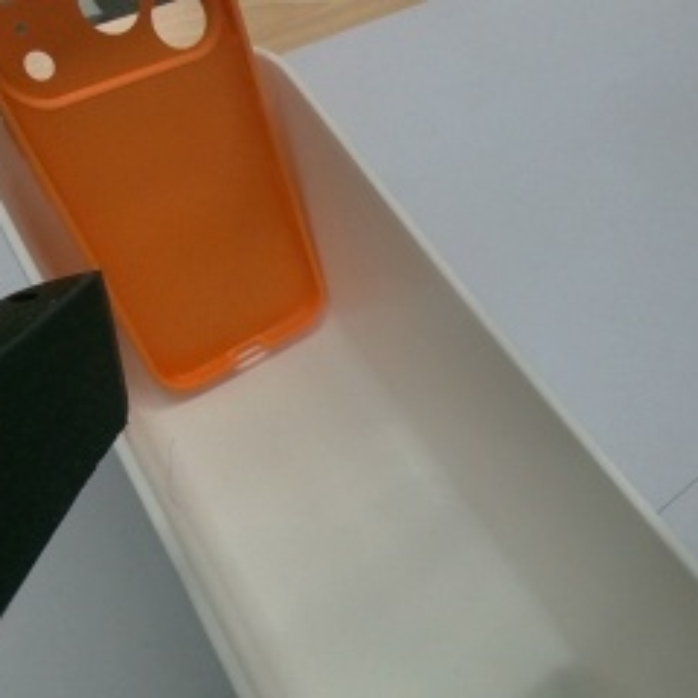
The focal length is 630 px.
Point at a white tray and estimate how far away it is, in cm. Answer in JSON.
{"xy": [431, 481], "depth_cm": 23.5}
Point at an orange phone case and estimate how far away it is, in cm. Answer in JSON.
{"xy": [170, 219], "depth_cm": 21.5}
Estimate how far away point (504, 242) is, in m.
0.298
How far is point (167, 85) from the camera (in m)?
0.195
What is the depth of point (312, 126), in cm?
20.1
